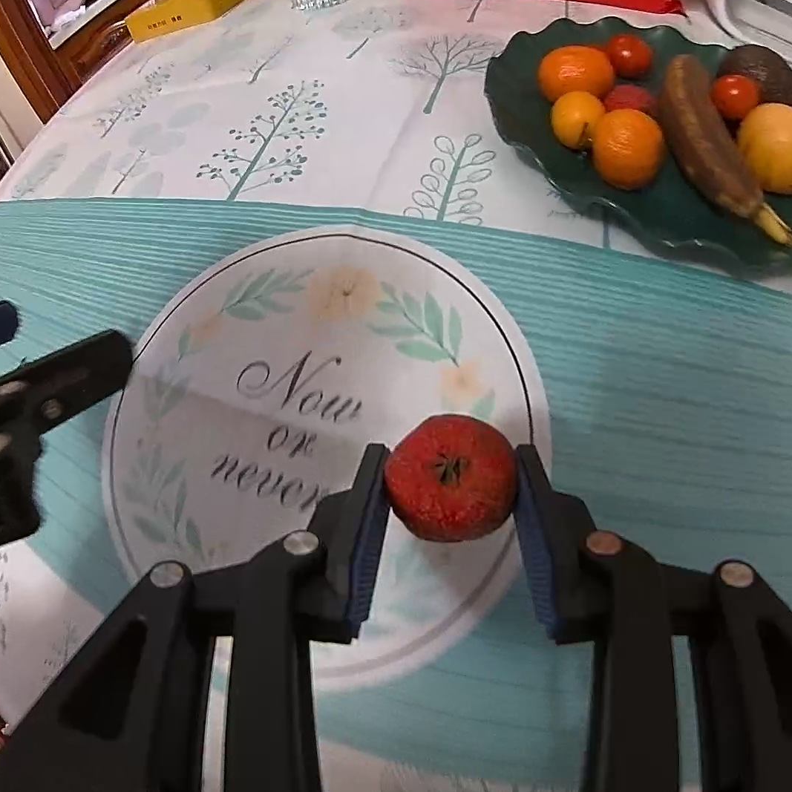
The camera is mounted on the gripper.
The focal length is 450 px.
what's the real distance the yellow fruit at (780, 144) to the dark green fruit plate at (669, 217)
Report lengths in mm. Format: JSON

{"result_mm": 88}

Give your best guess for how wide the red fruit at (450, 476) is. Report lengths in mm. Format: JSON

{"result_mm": 32}

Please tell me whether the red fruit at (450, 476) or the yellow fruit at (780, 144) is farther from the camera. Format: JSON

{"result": "yellow fruit"}

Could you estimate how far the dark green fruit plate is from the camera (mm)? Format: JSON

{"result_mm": 191}

